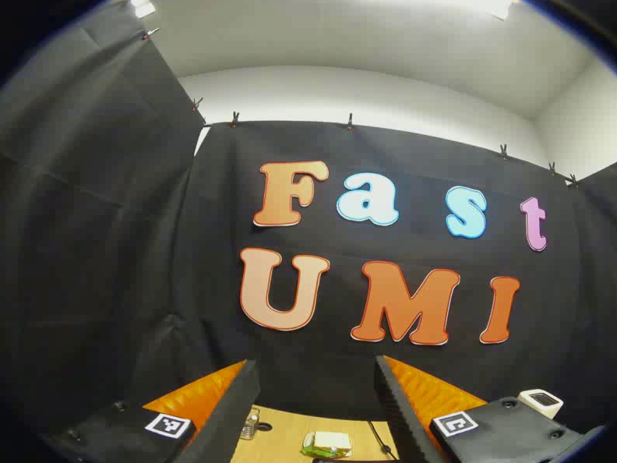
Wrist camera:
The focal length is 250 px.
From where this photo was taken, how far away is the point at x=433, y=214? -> 83.0 centimeters.
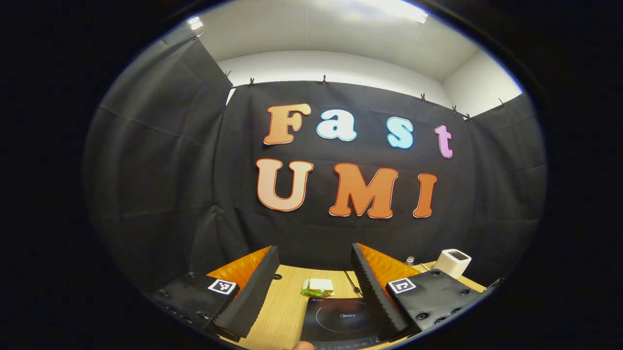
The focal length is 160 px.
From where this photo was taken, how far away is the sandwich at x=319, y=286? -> 51.1 centimeters.
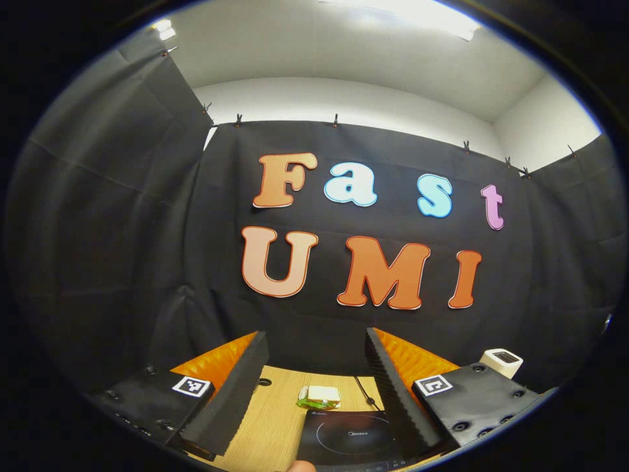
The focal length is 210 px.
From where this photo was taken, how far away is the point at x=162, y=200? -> 63.6 centimeters.
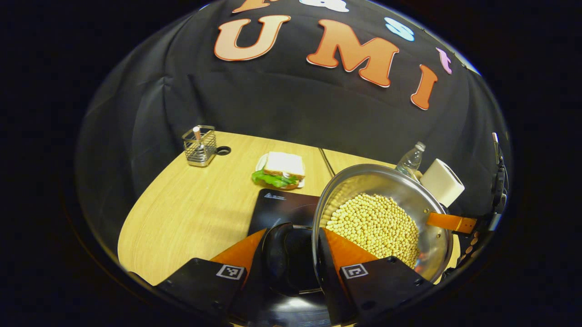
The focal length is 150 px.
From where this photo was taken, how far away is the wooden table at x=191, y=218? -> 23.2 centimeters.
